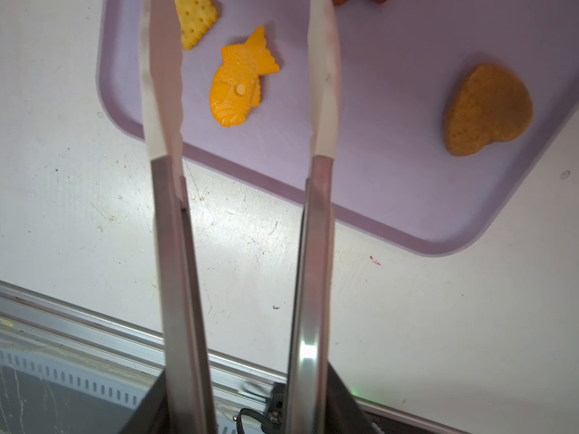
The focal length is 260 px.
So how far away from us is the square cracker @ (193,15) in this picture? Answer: ~16.7 cm
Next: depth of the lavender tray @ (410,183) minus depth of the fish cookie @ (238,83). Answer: ~4.2 cm
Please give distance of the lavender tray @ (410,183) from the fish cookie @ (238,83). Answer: ~15.1 cm
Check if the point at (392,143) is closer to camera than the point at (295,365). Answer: Nope
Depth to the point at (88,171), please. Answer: ~20.9 cm
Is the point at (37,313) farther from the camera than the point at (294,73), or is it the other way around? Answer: The point at (37,313)
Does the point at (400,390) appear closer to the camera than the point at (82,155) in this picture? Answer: Nope
